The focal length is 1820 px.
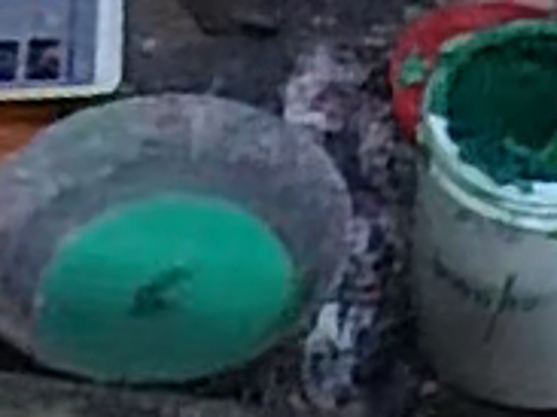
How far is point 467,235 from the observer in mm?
685

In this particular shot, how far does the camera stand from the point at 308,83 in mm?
890

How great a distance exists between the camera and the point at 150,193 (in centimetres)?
80.4

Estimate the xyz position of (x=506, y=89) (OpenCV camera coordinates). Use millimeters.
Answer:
(92, -48, 730)

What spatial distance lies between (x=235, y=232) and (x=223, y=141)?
0.133 ft

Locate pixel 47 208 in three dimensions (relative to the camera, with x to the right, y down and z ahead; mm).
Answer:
(-99, 0, 798)

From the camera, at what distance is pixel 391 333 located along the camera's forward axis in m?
0.783

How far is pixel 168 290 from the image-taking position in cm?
78.1

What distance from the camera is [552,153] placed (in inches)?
28.81

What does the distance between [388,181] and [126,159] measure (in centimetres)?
12.5

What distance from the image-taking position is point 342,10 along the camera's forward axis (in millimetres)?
910

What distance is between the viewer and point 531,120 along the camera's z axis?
0.737m

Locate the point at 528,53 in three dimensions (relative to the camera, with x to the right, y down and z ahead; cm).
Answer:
(9.8, -6.1, 71.3)

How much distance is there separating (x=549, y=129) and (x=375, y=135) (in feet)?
0.479

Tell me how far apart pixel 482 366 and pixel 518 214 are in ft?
0.374

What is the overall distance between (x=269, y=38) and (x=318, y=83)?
37 millimetres

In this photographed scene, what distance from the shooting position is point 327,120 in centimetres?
87.4

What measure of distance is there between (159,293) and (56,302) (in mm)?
47
